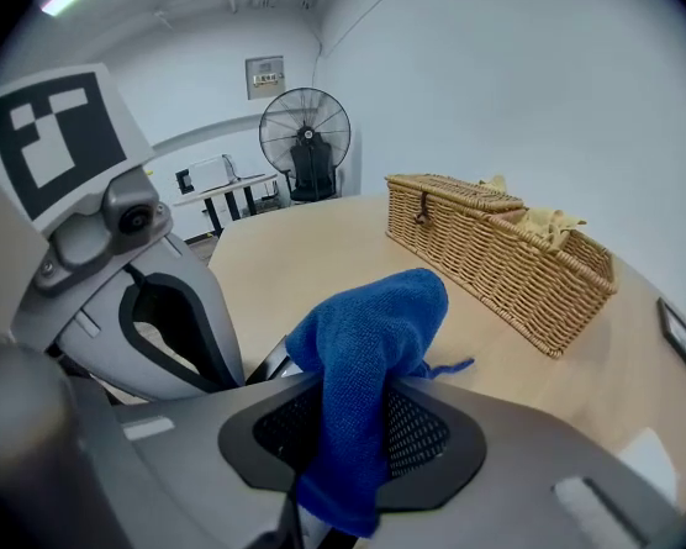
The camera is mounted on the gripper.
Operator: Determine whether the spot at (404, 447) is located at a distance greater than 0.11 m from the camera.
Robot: No
